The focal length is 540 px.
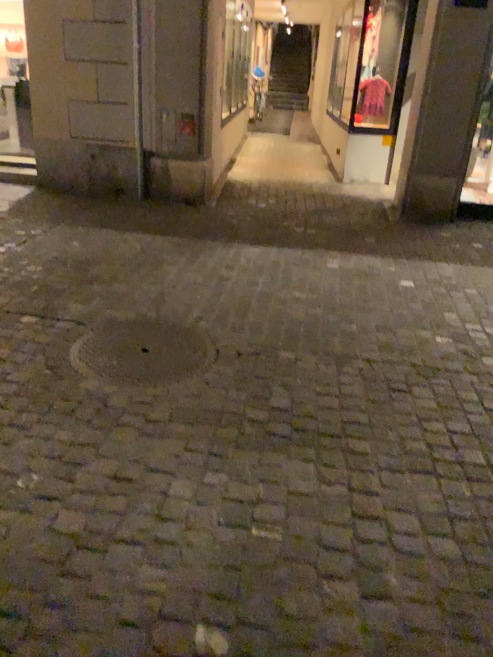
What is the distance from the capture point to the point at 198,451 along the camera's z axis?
6.58ft

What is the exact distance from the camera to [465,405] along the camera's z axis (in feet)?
8.09

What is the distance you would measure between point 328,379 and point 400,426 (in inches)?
17.3

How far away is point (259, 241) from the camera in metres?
4.57

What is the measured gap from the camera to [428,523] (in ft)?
5.73

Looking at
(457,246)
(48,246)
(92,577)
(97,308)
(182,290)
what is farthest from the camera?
(457,246)

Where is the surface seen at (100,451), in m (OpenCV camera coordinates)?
(-0.52, 0.47, 1.96)

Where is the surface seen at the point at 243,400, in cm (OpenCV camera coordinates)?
(-1, 34, 237)

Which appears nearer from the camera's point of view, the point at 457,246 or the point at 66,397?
the point at 66,397

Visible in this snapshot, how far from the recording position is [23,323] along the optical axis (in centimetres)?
294

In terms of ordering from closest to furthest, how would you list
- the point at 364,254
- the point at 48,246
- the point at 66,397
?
the point at 66,397 → the point at 48,246 → the point at 364,254

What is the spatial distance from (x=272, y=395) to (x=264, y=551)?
90 cm

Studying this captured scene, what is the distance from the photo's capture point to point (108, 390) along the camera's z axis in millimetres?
2361

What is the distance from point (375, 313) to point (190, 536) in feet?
6.95

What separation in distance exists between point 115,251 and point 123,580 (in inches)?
118

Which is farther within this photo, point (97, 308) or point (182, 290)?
point (182, 290)

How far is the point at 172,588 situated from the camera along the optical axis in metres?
1.45

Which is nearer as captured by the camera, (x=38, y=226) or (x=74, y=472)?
(x=74, y=472)

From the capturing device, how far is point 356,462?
2.02 m

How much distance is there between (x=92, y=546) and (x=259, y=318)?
1.86 meters

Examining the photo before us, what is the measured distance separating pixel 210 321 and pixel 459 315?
1.57m

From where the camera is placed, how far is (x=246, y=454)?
2.02 m

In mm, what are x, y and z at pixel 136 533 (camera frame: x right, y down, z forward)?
(-324, 630, 1609)
